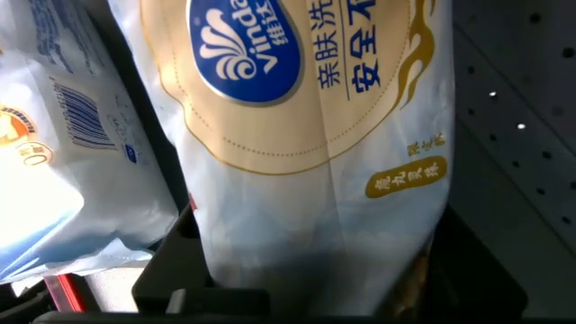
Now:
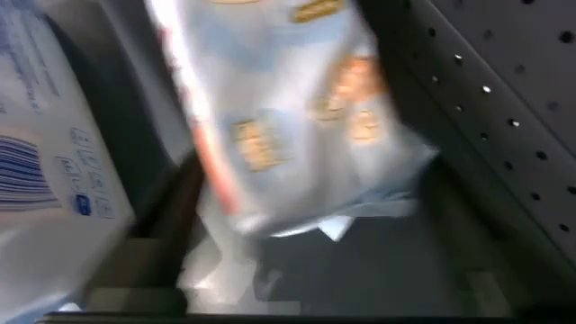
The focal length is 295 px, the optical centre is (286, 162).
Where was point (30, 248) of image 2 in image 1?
[100, 175]
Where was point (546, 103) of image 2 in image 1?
[521, 77]
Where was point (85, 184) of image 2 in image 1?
[130, 138]
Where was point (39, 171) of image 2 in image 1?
[98, 122]
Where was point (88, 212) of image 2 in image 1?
[135, 161]
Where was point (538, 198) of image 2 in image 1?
[518, 165]
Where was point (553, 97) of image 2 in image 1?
[526, 71]
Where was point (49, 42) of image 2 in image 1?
[91, 25]
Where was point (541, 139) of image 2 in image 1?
[518, 109]
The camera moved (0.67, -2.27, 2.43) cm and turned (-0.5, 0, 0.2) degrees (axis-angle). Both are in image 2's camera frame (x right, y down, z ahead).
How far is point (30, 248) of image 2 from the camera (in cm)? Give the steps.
Match in image 1: (100, 175)
Lens distortion: small
Corrected for the turn = (100, 175) rotated by (0.5, 0, -0.2) degrees = (100, 173)
Disparity in y = 173 − 248 = -75 px
Pixels from centre = 173 − 162 = 11 px
Depth = (focal length × move down − pixels from centre × move ahead) / disparity = (295 × (-2.27) − 11 × 2.43) / (-75) = (-669.65 − 26.73) / (-75) = -696.38 / (-75) = 9.3 cm
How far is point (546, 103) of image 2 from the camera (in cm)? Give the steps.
Match in image 1: (521, 77)
Lens distortion: small
Corrected for the turn = (521, 77) rotated by (0.5, 0, -0.2) degrees = (521, 73)
Disparity in y = 73 − 103 = -30 px
Pixels from centre = 73 − 162 = -89 px
Depth = (focal length × move down − pixels from centre × move ahead) / disparity = (295 × (-2.27) − (-89) × 2.43) / (-30) = (-669.65 − (-216.27)) / (-30) = -453.38 / (-30) = 15.1 cm
